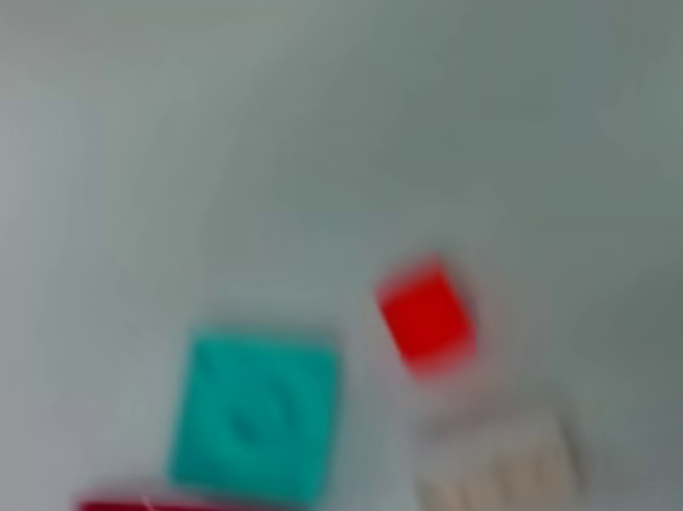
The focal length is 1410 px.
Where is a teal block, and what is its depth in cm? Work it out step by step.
Location: (257, 416)
Edge pixels: (245, 498), (269, 334)
Apparent span = √((269 - 245)² + (498 - 334)²) = 166 px
True span ≈ 3.4 cm
Distance = focal length × true span / apparent span = 1410 × 3.4 / 166 = 28.9 cm
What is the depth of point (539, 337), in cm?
30.0
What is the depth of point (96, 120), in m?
0.333
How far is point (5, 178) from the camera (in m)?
0.332
